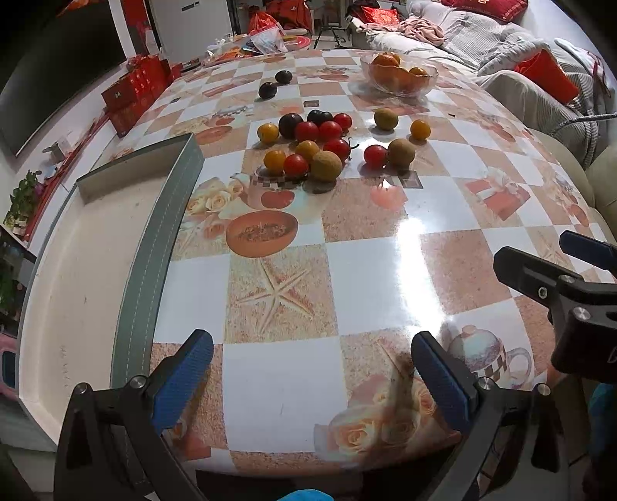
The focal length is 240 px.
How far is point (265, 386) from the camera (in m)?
0.113
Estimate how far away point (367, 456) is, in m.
0.090
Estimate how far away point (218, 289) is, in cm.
14.6
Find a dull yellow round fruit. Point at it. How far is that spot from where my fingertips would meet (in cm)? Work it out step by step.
Where the fingertips would meet: at (310, 325), depth ≈ 13.1 cm
Dull yellow round fruit: at (326, 166), depth ≈ 17.2 cm
Ahead = object depth - fingertip depth = 17.2 - 13.1 = 4.1 cm
Right of the fingertips ≈ 1.2 cm
Down from the fingertips ≈ -11.0 cm
Distance = sqrt(ahead^2 + right^2 + down^2) = sqrt(4.1^2 + 1.2^2 + (-11.0)^2) = 11.8 cm
